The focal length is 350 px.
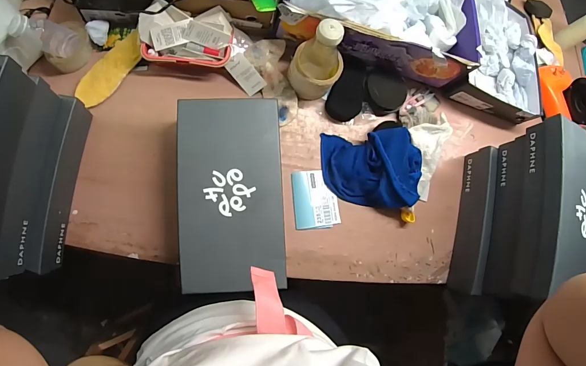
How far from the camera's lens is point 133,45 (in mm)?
576

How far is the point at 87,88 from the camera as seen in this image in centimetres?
57.1

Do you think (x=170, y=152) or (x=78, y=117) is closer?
(x=78, y=117)

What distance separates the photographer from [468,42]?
0.607 metres

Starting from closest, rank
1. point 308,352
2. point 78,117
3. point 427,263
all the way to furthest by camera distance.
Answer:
point 308,352, point 78,117, point 427,263

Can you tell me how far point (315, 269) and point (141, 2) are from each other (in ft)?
1.906

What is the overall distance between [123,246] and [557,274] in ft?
2.358

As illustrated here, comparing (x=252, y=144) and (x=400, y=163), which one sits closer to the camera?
(x=252, y=144)

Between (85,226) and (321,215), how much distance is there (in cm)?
43.3

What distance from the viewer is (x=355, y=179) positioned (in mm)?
639

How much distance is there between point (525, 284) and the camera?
461mm

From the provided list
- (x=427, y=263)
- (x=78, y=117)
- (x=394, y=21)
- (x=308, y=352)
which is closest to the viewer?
(x=308, y=352)

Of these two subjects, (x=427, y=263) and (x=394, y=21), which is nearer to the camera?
(x=394, y=21)

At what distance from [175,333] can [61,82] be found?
1.771 feet

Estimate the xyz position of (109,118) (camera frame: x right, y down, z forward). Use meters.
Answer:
(-0.345, -0.121, 0.588)

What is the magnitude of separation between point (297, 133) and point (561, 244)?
0.501 m

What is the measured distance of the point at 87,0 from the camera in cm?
50.2

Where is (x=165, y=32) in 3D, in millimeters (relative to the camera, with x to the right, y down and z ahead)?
(-223, -266, 549)

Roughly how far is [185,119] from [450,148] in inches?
21.88

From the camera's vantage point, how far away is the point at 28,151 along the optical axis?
1.484 feet

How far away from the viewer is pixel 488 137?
747mm

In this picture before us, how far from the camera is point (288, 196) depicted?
634mm

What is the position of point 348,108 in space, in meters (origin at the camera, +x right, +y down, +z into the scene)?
(0.106, -0.142, 0.655)
